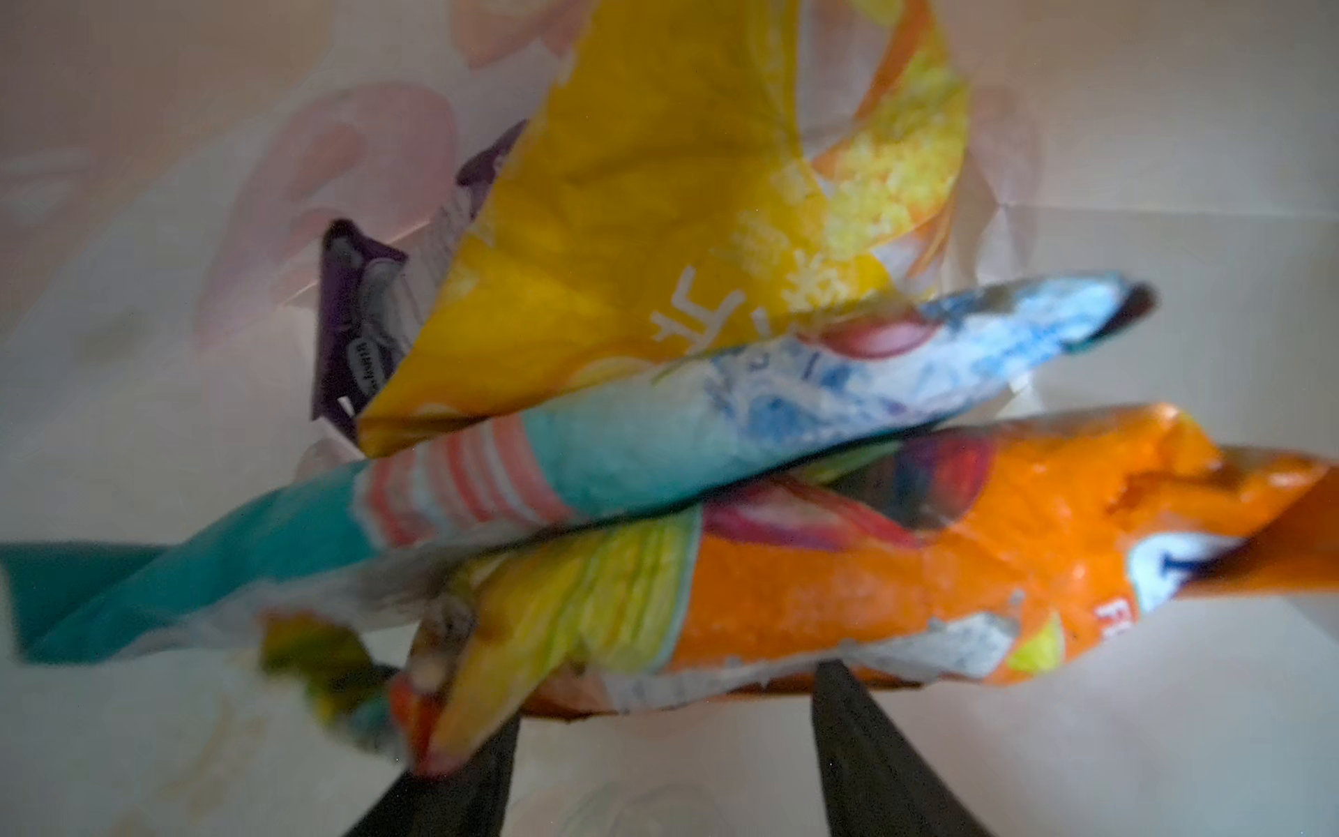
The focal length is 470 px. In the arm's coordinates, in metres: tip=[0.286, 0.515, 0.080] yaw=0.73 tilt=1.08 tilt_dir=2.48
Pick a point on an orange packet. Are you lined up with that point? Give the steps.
Orange packet: at (870, 566)
Spot straight below the gripper: (662, 679)
Gap right in the image ≈ 0.041 m
Gap up in the image ≈ 0.010 m
Image right, in the arm's axes = (cos(yaw), sin(yaw)) = (cos(0.73), sin(0.73)) = (0.745, 0.667)
Image up, in the arm's axes = (-sin(yaw), cos(yaw)) = (-0.667, 0.745)
Move = gap right × image right + gap up × image up = 0.041 × (0.745, 0.667) + 0.010 × (-0.667, 0.745) = (0.024, 0.035) m
New position = tip + move = (0.286, 0.515) + (0.024, 0.035) = (0.310, 0.550) m
Length of the move = √(0.024² + 0.035²) = 0.042 m
Lined up (within 0.02 m)? 0.042 ≥ 0.02, so no
